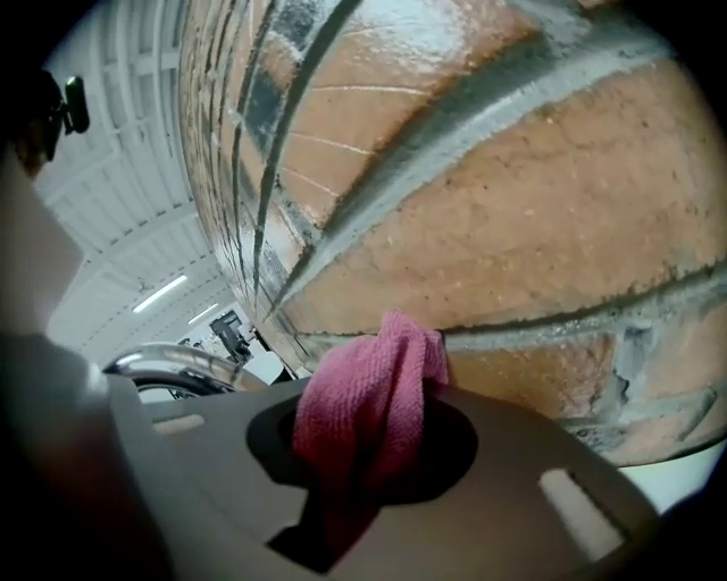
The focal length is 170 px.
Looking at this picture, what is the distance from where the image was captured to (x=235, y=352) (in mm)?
3511

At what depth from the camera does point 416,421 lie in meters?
0.065

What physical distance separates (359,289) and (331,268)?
0.070 feet

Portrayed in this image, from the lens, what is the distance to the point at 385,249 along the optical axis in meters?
0.063

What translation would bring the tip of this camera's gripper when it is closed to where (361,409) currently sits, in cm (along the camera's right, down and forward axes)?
(0.5, 0.0, -4.1)

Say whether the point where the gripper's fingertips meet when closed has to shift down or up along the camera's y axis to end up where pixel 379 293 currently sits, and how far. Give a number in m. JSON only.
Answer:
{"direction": "up", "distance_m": 0.050}

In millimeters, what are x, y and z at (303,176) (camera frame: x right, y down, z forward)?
(-29, -52, 70)

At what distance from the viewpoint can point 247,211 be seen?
146 mm

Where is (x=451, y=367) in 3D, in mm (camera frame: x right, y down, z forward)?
(45, 42, 80)

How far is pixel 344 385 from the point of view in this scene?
0.069m

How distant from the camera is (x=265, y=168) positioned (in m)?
0.087

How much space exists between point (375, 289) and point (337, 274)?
1.01 inches

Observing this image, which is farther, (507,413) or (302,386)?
(302,386)

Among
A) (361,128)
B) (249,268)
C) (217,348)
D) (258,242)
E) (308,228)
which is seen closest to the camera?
(361,128)

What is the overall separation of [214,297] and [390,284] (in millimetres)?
5947

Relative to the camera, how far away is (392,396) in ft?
0.233

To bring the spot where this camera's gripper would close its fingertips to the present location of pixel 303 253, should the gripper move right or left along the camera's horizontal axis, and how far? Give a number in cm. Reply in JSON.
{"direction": "left", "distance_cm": 3.3}

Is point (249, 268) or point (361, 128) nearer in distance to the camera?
point (361, 128)

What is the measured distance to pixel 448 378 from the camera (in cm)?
8.3

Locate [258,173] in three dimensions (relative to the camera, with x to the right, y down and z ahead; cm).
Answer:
(-7.4, -7.9, 9.5)

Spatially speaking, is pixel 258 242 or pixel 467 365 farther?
pixel 258 242

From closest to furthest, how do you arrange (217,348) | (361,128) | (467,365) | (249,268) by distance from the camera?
(361,128) < (467,365) < (249,268) < (217,348)

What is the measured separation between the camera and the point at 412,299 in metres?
0.067

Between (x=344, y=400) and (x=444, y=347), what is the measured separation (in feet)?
0.188

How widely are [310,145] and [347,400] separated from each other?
107 millimetres

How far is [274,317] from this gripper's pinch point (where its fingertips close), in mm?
322

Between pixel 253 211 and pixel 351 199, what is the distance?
12.6cm
